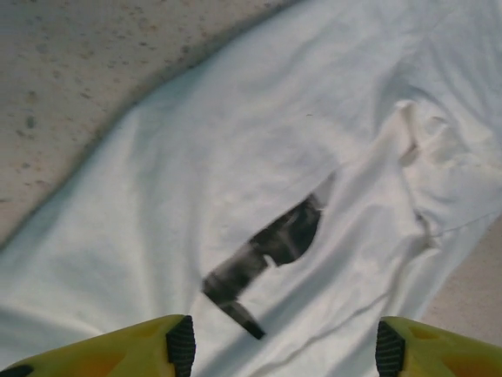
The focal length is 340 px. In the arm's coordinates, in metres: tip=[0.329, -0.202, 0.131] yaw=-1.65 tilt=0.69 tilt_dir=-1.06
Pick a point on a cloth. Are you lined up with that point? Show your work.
Cloth: pixel (412, 100)
Where the gripper would land if lowered straight down: (166, 250)
Offset right in the picture ≈ 0.211 m
Offset up in the picture ≈ 0.105 m
Picture right, in the arm's axes = (cos(yaw), sin(yaw)) = (cos(-1.65), sin(-1.65)) = (-0.079, -0.997)
Picture up, in the arm's axes = (-sin(yaw), cos(yaw)) = (0.997, -0.079)
Move = offset right × picture right + offset up × picture up = 0.211 × (-0.079, -0.997) + 0.105 × (0.997, -0.079) = (0.088, -0.219) m
Target = tip + move = (0.329, -0.202) + (0.088, -0.219) = (0.417, -0.421) m
Length of the move = √(0.088² + (-0.219)²) = 0.236 m
Lined up (within 0.02 m)? 0.236 ≥ 0.02, so no
